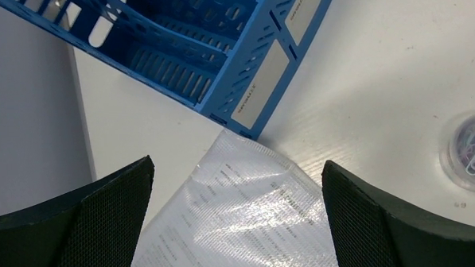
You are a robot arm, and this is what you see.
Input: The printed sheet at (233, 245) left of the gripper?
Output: Yes
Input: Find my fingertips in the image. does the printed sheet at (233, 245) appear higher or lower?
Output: Lower
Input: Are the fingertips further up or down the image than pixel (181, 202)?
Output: Up
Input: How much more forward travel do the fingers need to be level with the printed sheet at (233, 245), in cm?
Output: 3.5 cm
